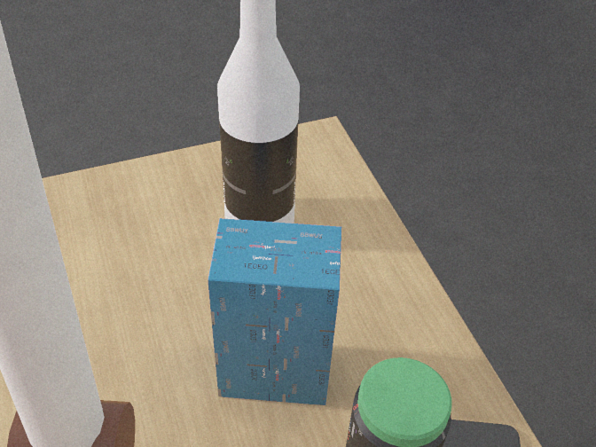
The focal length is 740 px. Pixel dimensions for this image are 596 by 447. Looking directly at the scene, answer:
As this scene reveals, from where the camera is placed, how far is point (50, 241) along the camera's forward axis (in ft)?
1.040

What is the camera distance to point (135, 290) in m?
0.748

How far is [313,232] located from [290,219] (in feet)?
0.687

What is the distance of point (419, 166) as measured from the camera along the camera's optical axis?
193.9cm

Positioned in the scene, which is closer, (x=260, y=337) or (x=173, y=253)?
(x=260, y=337)

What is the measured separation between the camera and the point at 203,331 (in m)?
0.717

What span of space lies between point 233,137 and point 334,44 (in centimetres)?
170.2

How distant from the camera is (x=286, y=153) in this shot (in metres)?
0.706

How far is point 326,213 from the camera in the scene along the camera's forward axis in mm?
831

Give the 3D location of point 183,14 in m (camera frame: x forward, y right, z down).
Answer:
(2.405, -0.376, -0.684)

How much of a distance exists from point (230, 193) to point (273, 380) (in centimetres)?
20.4

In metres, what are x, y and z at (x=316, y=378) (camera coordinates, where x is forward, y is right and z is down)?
(0.633, 0.016, 0.133)

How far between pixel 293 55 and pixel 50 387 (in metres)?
1.996

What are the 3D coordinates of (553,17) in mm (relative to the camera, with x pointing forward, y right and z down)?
(2454, 841, -678)

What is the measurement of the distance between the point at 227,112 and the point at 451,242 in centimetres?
118.0

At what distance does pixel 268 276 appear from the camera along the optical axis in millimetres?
548

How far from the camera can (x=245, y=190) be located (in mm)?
730

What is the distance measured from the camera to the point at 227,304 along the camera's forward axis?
0.565 meters

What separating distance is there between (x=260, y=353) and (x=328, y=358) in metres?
0.057
